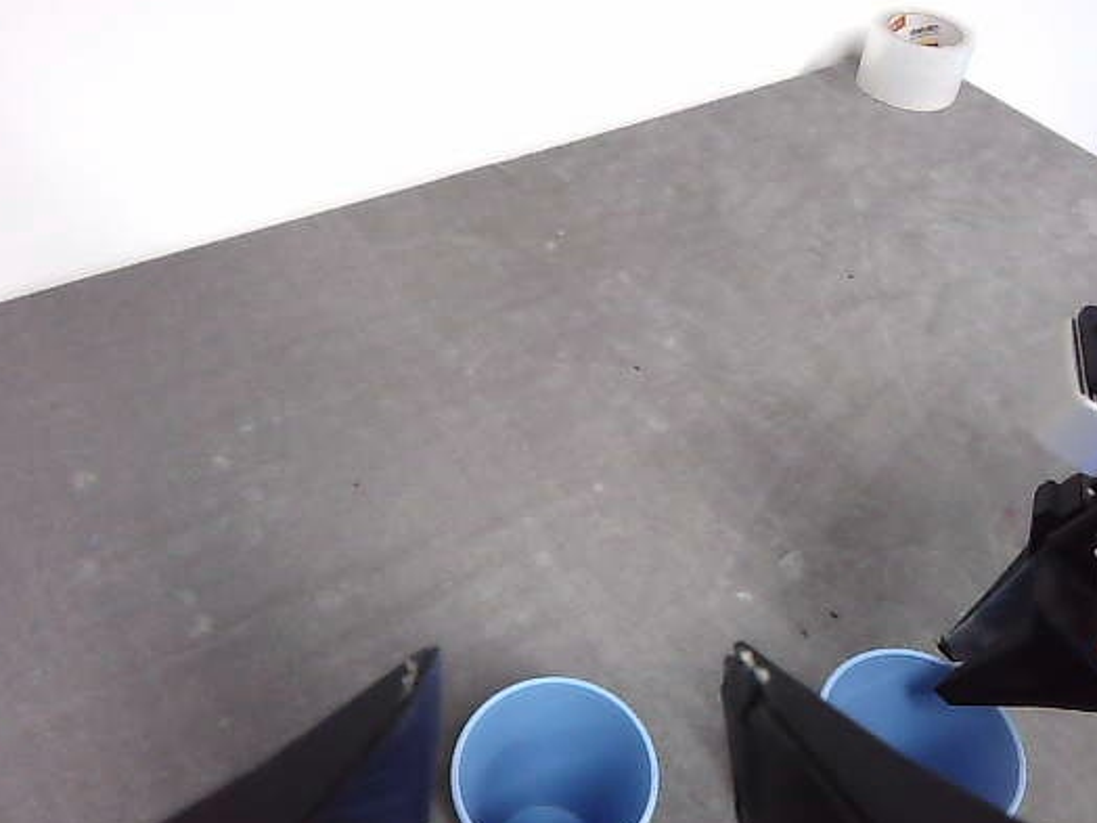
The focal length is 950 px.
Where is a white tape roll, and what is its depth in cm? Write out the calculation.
Location: (915, 59)
Edge pixels: (863, 44), (963, 75)
Size in pixels = √((963 - 863)² + (75 - 44)²) = 105 px
Real size ≈ 10.8 cm
Depth = focal length × real size / size in pixels = 950 × 10.8 / 105 = 97.7 cm
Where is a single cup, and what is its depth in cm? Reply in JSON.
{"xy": [553, 801], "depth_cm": 48.0}
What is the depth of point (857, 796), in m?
0.088
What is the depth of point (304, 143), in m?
0.760
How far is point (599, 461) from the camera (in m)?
0.644
